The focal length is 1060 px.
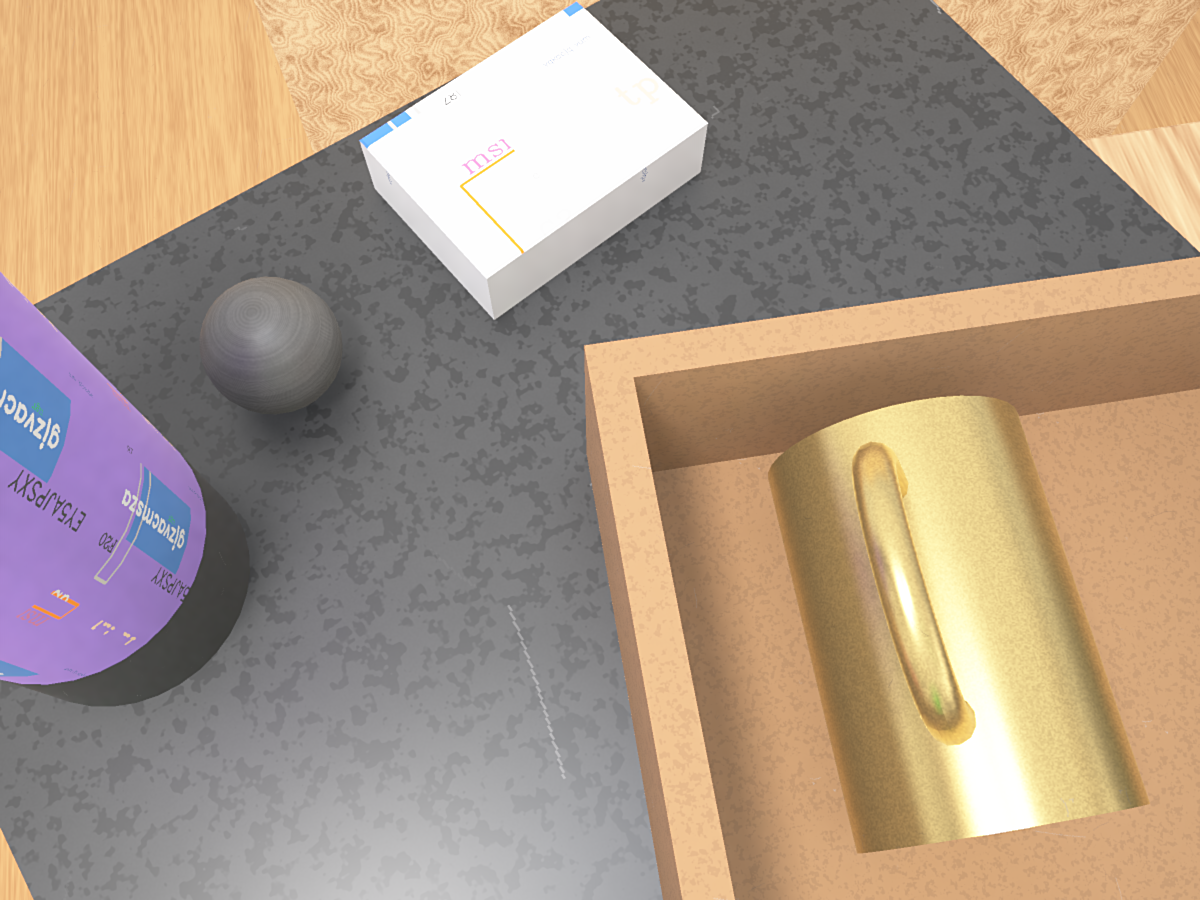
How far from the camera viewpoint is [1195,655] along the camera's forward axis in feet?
1.03

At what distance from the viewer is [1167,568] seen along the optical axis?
12.78 inches

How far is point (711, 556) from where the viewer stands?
12.81 inches

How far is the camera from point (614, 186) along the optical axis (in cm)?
34.6

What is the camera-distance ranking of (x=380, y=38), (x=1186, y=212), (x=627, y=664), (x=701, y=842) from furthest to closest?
1. (x=380, y=38)
2. (x=1186, y=212)
3. (x=627, y=664)
4. (x=701, y=842)

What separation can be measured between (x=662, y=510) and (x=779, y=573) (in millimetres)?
41

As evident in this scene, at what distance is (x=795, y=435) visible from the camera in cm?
32.6

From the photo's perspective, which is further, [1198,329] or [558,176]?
[558,176]

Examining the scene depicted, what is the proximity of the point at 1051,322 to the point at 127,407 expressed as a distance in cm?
23.5

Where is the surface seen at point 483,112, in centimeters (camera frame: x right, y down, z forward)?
(-3.9, -11.4, 35.7)

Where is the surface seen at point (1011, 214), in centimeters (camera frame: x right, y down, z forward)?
(14.6, -8.4, 37.6)

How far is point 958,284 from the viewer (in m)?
0.36

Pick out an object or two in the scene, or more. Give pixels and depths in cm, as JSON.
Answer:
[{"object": "mug", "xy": [987, 613], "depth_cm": 24.8}, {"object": "ball", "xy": [270, 345], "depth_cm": 31.1}]

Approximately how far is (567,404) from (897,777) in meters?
0.16

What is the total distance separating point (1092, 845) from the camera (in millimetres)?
295

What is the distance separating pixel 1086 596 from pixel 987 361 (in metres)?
0.08

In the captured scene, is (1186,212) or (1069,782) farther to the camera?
(1186,212)

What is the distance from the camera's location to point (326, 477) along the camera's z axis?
33.8 cm
